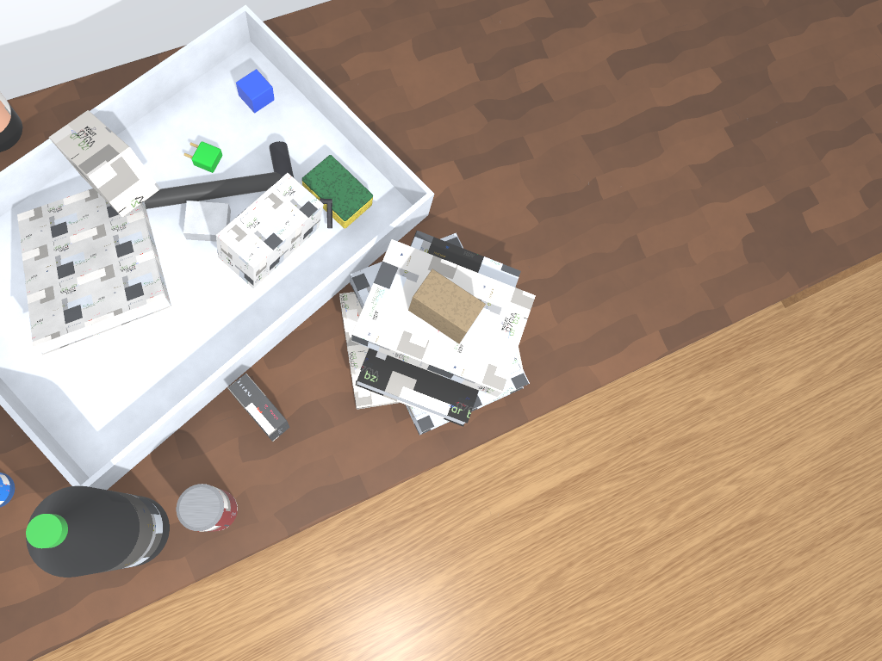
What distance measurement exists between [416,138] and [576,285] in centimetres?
33.8

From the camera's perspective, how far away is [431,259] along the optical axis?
98.7cm

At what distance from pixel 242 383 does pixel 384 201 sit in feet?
1.159

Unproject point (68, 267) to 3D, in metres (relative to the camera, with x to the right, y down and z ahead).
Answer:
(-0.472, -0.080, 0.945)

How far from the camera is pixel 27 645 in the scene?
0.911 m

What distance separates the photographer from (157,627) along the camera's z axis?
5.221 feet

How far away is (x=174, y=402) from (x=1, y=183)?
1.208 ft

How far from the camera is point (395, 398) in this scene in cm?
100.0

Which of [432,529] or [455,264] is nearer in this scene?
[455,264]

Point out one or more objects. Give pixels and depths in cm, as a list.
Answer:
- bottle [95,531]: 71.5 cm
- block [205,219]: 105.1 cm

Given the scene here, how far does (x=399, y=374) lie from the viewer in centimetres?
97.7

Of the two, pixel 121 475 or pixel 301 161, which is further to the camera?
pixel 301 161

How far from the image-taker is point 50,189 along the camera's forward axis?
105.9 centimetres

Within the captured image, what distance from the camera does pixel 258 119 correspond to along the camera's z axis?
1.131 m

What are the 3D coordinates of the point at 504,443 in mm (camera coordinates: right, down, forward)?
(153, 273, 1797)

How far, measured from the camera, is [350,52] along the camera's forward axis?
118.6 cm

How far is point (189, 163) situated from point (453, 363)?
504 mm

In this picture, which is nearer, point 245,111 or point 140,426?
point 140,426
